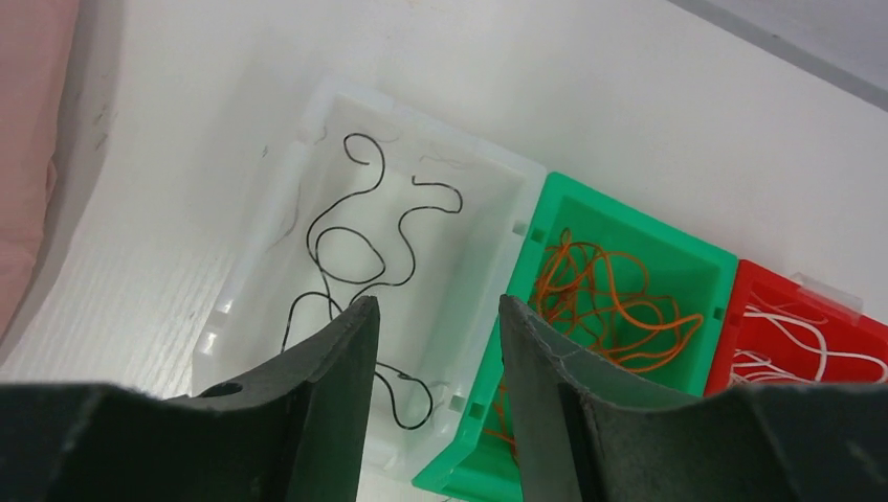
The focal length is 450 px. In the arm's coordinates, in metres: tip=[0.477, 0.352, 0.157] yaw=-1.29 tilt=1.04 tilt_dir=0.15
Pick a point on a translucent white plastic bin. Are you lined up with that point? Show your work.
Translucent white plastic bin: pixel (439, 311)
Spot straight below the gripper: (392, 309)
Offset right in the picture ≈ 0.028 m
Offset up in the picture ≈ -0.001 m
Picture right, in the arm's axes = (cos(yaw), sin(yaw)) = (cos(-1.29), sin(-1.29)) = (0.277, -0.961)
Picture up, in the arm's axes = (-sin(yaw), cos(yaw)) = (0.961, 0.277)
Move = offset right × picture right + offset up × picture up = 0.028 × (0.277, -0.961) + (-0.001) × (0.961, 0.277) = (0.007, -0.027) m
New position = tip + move = (0.477, 0.352) + (0.007, -0.027) = (0.484, 0.325) m
Distance to move = √(0.007² + (-0.027)²) = 0.028 m
Lined up (within 0.02 m)? 0.028 ≥ 0.02, so no
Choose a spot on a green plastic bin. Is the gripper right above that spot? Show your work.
Green plastic bin: pixel (472, 475)
Spot straight below the gripper: (392, 309)
Offset right in the picture ≈ 0.039 m
Offset up in the picture ≈ -0.088 m
Picture right, in the arm's axes = (cos(yaw), sin(yaw)) = (cos(-1.29), sin(-1.29)) = (0.277, -0.961)
Picture up, in the arm's axes = (-sin(yaw), cos(yaw)) = (0.961, 0.277)
Move = offset right × picture right + offset up × picture up = 0.039 × (0.277, -0.961) + (-0.088) × (0.961, 0.277) = (-0.074, -0.062) m
New position = tip + move = (0.477, 0.352) + (-0.074, -0.062) = (0.403, 0.290) m
Distance to move = √((-0.074)² + (-0.062)²) = 0.097 m
Lined up (within 0.02 m)? 0.097 ≥ 0.02, so no
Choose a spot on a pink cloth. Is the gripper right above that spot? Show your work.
Pink cloth: pixel (41, 39)
Spot straight below the gripper: (392, 309)
Offset right in the picture ≈ -0.181 m
Offset up in the picture ≈ 0.132 m
Picture right, in the arm's axes = (cos(yaw), sin(yaw)) = (cos(-1.29), sin(-1.29)) = (0.277, -0.961)
Picture up, in the arm's axes = (-sin(yaw), cos(yaw)) = (0.961, 0.277)
Move = offset right × picture right + offset up × picture up = -0.181 × (0.277, -0.961) + 0.132 × (0.961, 0.277) = (0.077, 0.211) m
New position = tip + move = (0.477, 0.352) + (0.077, 0.211) = (0.554, 0.563) m
Distance to move = √(0.077² + 0.211²) = 0.225 m
Lined up (within 0.02 m)? 0.225 ≥ 0.02, so no
